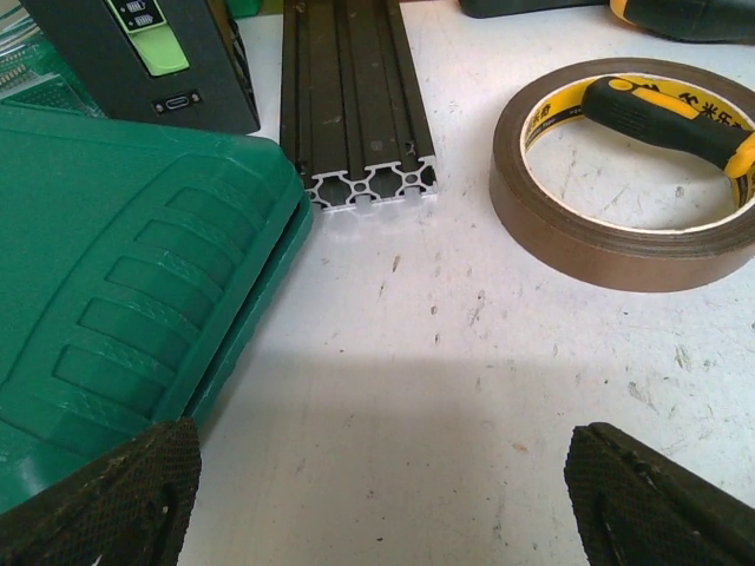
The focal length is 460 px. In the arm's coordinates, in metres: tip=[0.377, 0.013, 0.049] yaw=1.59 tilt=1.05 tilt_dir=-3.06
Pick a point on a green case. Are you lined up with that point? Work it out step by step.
Green case: pixel (118, 320)
Spot straight below the gripper: (406, 488)
Gap right in the image ≈ -0.066 m
Gap up in the image ≈ 0.031 m
Image right, in the arm's axes = (cos(yaw), sin(yaw)) = (cos(1.59), sin(1.59)) = (-0.019, 1.000)
Image up, in the arm's axes = (-sin(yaw), cos(yaw)) = (-1.000, -0.019)
Move = gap right · image right + gap up · image up = -0.066 · (-0.019, 1.000) + 0.031 · (-1.000, -0.019) = (-0.030, -0.067) m
Goal = tip + move = (0.377, 0.013) + (-0.030, -0.067) = (0.347, -0.054) m
Distance to move = √((-0.030)² + (-0.067)²) = 0.073 m
Lined up (within 0.02 m)? 0.073 ≥ 0.02, so no
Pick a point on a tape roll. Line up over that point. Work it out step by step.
Tape roll: pixel (625, 236)
Spot straight below the gripper: (406, 488)
Gap right in the image ≈ 0.071 m
Gap up in the image ≈ 0.067 m
Image right, in the arm's axes = (cos(yaw), sin(yaw)) = (cos(1.59), sin(1.59)) = (-0.019, 1.000)
Image up, in the arm's axes = (-sin(yaw), cos(yaw)) = (-1.000, -0.019)
Move = gap right · image right + gap up · image up = 0.071 · (-0.019, 1.000) + 0.067 · (-1.000, -0.019) = (-0.068, 0.070) m
Goal = tip + move = (0.377, 0.013) + (-0.068, 0.070) = (0.309, 0.083) m
Distance to move = √((-0.068)² + 0.070²) = 0.098 m
Lined up already (within 0.02 m)? 0.098 ≥ 0.02, so no
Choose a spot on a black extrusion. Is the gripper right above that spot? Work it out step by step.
Black extrusion: pixel (354, 106)
Spot straight below the gripper: (406, 488)
Gap right in the image ≈ -0.016 m
Gap up in the image ≈ 0.144 m
Image right, in the arm's axes = (cos(yaw), sin(yaw)) = (cos(1.59), sin(1.59)) = (-0.019, 1.000)
Image up, in the arm's axes = (-sin(yaw), cos(yaw)) = (-1.000, -0.019)
Move = gap right · image right + gap up · image up = -0.016 · (-0.019, 1.000) + 0.144 · (-1.000, -0.019) = (-0.144, -0.019) m
Goal = tip + move = (0.377, 0.013) + (-0.144, -0.019) = (0.233, -0.006) m
Distance to move = √((-0.144)² + (-0.019)²) = 0.145 m
Lined up (within 0.02 m)? 0.145 ≥ 0.02, so no
